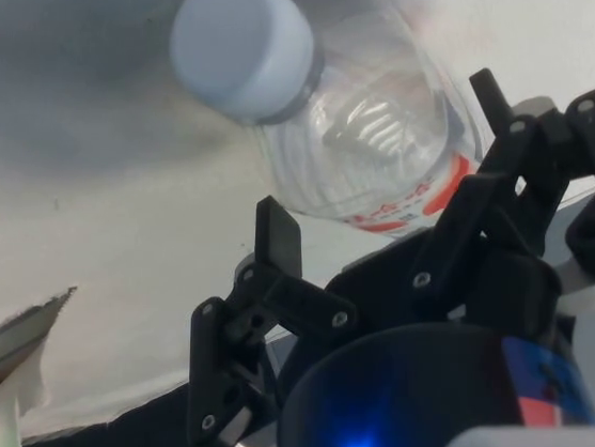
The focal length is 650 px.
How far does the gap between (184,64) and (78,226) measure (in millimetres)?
162

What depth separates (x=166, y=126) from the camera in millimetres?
242

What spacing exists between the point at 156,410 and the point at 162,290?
494 mm

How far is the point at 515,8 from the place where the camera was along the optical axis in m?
0.254

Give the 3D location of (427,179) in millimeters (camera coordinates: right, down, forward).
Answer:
(41, -14, 205)

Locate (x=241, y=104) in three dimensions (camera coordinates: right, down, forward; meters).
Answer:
(-0.013, -0.028, 0.152)

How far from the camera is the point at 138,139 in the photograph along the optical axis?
0.795ft

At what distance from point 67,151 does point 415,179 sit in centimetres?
12.3

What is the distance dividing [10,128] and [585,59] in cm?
26.5

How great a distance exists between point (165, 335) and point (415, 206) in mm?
374

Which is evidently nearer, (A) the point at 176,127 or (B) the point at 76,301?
(A) the point at 176,127

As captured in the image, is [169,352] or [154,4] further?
[169,352]

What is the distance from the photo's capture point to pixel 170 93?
22.3cm

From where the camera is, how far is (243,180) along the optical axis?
1.020 ft

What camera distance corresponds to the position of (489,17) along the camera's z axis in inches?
9.95

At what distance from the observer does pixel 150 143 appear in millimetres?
249

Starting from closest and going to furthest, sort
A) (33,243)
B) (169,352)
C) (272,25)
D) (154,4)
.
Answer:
1. (272,25)
2. (154,4)
3. (33,243)
4. (169,352)

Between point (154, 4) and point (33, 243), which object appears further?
point (33, 243)

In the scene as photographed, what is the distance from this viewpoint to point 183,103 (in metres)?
0.231

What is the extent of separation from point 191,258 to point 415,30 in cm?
20.6

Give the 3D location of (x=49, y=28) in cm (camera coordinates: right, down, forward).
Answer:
(-6.6, -5.2, 17.5)

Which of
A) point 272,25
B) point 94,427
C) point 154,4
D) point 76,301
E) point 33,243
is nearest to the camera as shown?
point 272,25

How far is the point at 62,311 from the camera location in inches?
14.95
